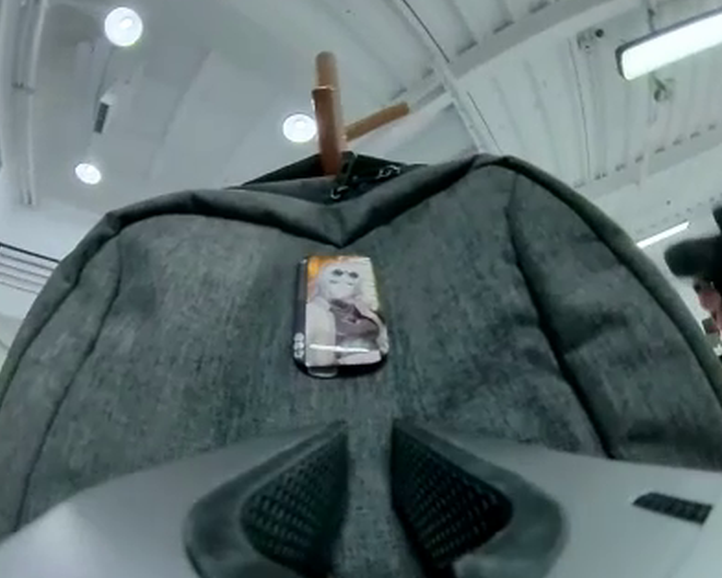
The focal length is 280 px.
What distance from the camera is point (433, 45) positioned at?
1.126 m

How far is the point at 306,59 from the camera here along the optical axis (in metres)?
1.172

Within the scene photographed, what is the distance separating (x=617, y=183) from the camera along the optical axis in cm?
183.4

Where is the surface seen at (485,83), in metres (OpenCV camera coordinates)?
(0.703, -1.186, 1.302)

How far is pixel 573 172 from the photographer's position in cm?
191.4

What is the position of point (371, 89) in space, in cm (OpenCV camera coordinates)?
(5.0, -111.1, 135.3)

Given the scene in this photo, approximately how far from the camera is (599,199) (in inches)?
77.87

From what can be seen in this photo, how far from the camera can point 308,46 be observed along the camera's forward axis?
1.107 meters

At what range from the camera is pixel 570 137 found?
159.6 cm

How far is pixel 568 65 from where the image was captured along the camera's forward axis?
3.670ft

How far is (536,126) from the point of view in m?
1.544

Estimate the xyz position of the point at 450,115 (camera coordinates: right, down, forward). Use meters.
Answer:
(0.203, -0.403, 0.564)
